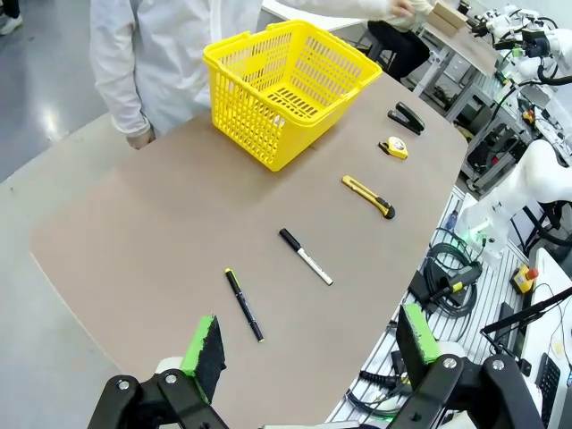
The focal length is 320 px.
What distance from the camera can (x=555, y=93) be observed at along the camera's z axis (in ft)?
5.55

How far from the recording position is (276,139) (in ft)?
1.90

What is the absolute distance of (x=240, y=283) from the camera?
0.54 meters

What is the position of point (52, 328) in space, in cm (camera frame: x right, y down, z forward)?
(-107.3, 43.5, 112.0)

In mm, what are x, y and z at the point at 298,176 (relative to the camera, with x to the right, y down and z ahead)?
(15, -119, 694)

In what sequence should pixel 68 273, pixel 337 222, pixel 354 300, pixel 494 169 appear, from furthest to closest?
pixel 494 169
pixel 337 222
pixel 354 300
pixel 68 273

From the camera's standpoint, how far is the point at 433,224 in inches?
29.87

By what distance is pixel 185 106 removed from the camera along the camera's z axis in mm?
747

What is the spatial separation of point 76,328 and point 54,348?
0.478 ft

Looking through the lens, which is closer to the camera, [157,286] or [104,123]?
[157,286]

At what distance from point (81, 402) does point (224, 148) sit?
1.22m

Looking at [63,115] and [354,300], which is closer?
[354,300]

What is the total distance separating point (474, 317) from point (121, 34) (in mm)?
1190

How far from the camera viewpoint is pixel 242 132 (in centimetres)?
63.4

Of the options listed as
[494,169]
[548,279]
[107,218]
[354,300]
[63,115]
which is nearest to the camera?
[107,218]

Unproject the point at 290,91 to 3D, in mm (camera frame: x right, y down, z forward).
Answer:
(-3, -384, 830)

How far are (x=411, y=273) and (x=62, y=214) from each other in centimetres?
71.5

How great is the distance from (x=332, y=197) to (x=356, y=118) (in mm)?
310

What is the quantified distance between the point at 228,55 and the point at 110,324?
0.54 metres

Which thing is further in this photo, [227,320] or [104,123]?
[104,123]

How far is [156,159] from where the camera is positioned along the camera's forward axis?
60.4 cm

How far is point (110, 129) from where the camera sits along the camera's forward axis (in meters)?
1.74

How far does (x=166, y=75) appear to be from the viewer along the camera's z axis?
26.20 inches
